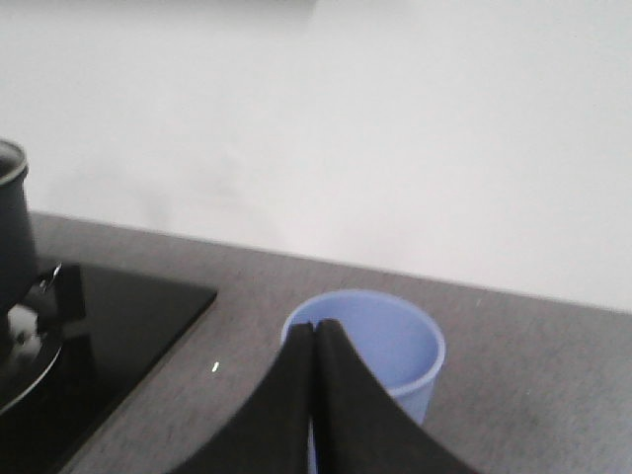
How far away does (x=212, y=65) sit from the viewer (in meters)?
0.512

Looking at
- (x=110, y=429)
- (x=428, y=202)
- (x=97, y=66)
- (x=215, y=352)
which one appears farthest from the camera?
(x=97, y=66)

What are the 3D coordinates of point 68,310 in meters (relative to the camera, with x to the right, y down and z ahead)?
(-0.206, 0.069, 0.400)

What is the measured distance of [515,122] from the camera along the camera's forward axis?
0.446 metres

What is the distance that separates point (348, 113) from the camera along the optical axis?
48.9 cm

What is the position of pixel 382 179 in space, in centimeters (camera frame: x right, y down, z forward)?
(6.5, -4.9, 50.2)

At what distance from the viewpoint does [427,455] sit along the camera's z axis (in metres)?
0.061

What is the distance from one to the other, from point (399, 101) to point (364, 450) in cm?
44.2

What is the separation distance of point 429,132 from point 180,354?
305mm

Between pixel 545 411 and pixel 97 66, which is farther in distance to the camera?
pixel 97 66

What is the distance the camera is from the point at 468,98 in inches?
17.74

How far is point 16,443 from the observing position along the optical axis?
307 millimetres

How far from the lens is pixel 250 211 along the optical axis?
560mm

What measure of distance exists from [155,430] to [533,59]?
1.379 ft

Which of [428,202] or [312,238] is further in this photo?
[312,238]

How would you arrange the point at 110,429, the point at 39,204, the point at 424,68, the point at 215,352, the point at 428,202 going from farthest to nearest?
the point at 39,204 → the point at 428,202 → the point at 424,68 → the point at 215,352 → the point at 110,429

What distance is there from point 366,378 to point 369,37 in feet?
1.425

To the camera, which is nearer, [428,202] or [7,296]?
[7,296]

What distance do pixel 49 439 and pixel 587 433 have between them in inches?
14.02

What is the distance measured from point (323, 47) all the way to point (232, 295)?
261 millimetres

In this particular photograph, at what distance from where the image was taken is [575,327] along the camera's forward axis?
44.8 cm

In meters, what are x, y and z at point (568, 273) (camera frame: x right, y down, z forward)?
(0.246, 0.046, 0.482)

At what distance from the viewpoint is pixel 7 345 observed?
14.50 inches
